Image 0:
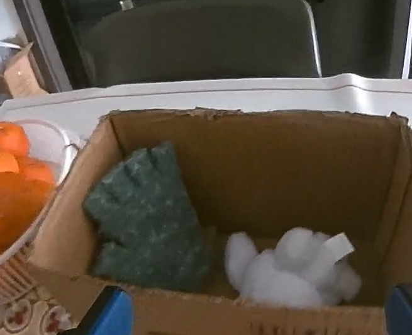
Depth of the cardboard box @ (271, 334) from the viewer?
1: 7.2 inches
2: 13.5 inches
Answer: 1
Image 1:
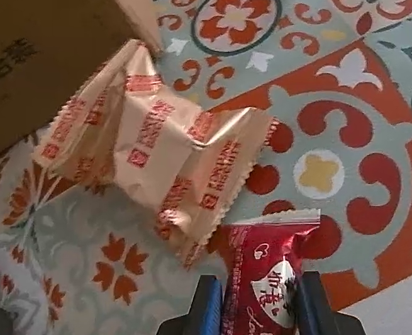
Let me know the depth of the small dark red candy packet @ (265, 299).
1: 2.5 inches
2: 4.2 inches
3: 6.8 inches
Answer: 2
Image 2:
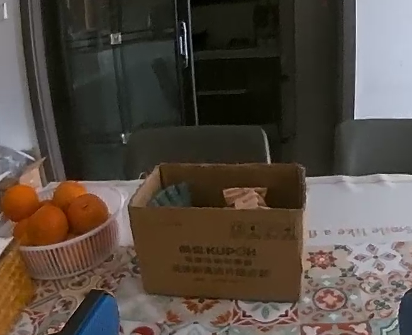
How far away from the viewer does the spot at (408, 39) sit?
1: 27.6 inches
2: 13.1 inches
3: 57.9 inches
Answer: 3
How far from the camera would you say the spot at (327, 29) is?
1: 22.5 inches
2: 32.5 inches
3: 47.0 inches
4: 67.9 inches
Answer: 4
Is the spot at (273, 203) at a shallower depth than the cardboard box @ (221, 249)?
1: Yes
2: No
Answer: 2
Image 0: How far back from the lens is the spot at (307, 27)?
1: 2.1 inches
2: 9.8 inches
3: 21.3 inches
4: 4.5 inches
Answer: 3
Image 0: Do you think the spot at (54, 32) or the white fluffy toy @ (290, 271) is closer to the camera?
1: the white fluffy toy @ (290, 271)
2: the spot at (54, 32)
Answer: 1
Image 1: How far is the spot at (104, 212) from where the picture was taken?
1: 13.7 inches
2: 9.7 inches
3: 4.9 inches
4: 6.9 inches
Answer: 4
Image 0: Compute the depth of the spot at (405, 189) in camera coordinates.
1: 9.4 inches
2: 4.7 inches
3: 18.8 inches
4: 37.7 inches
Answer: 1
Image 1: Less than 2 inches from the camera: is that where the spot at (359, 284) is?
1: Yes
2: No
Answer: 2
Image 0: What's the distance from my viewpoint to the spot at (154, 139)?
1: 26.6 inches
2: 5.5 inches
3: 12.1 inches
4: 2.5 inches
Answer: 3
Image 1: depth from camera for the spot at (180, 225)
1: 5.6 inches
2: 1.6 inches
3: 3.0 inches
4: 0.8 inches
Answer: 1
